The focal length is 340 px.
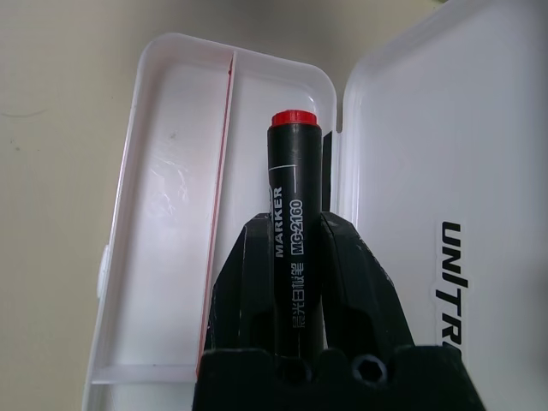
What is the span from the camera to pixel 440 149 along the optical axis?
10.9 cm

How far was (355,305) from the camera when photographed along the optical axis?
2.95 inches

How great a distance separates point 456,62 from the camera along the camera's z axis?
4.26 inches

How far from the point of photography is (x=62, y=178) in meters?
0.13

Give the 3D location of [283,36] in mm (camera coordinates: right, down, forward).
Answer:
(7, -81, 162)

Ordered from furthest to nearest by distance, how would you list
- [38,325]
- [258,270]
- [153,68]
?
[153,68] > [38,325] > [258,270]

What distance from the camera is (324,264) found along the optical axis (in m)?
0.10

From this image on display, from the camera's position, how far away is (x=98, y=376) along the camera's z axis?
119 mm

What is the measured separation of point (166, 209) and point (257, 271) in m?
0.07

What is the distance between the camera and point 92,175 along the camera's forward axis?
0.14m

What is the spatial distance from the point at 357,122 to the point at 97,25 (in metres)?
0.12

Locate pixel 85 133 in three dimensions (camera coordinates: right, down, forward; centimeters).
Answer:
(-7.5, -2.9, 13.7)

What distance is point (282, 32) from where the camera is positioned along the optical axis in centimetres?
16.2

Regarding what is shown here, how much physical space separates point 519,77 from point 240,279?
0.300 ft

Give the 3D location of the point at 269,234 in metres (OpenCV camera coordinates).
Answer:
(0.000, 0.008, 0.097)

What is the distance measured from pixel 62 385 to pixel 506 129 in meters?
0.17

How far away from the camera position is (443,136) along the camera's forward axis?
0.355ft

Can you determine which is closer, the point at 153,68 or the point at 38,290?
the point at 38,290

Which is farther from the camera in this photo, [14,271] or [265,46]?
[265,46]

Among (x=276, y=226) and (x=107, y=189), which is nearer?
(x=276, y=226)

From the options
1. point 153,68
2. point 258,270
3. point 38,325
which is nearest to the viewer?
point 258,270

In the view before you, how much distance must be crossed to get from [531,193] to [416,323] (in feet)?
0.16

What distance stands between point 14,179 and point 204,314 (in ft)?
0.29
